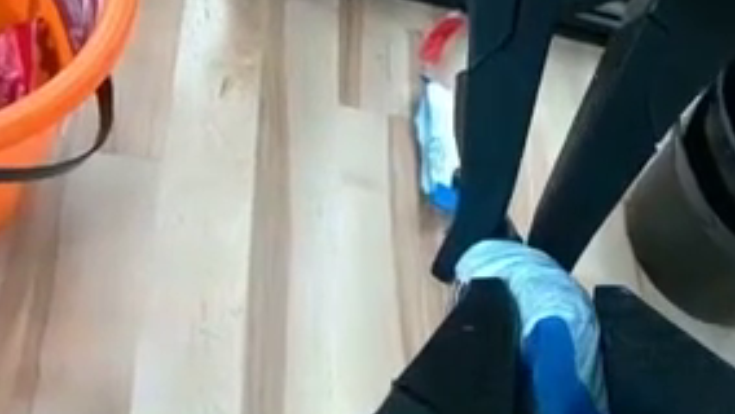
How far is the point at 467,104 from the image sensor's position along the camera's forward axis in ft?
0.413

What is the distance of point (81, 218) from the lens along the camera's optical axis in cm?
39.1

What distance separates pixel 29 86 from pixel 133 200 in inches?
2.98

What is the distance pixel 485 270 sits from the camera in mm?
117

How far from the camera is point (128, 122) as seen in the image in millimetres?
423

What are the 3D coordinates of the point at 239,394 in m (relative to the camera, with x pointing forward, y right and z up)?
(0.373, -0.053, -0.080)

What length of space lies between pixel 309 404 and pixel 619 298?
295 millimetres

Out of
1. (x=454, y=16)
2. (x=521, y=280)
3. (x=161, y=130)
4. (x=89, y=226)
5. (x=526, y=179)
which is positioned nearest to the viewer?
(x=521, y=280)

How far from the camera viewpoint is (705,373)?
7.7 centimetres

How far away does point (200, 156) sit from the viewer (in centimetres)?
42.6

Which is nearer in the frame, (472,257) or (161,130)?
(472,257)

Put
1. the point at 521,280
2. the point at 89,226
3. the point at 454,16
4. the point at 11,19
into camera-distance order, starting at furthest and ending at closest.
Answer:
1. the point at 454,16
2. the point at 89,226
3. the point at 11,19
4. the point at 521,280

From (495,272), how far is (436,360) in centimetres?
3.6

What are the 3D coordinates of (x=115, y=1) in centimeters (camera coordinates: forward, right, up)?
(29.0, -8.3, 6.9)

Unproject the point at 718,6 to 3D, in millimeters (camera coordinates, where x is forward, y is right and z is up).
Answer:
(112, 49, 28)

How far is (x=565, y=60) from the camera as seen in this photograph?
0.548 metres

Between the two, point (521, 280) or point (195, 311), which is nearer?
point (521, 280)

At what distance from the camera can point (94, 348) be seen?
364mm

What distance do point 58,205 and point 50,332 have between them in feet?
0.196

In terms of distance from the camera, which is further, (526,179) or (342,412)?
(526,179)

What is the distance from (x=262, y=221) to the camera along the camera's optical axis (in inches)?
16.46

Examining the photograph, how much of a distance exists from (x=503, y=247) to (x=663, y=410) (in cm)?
5.4

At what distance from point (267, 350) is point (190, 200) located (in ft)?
0.270
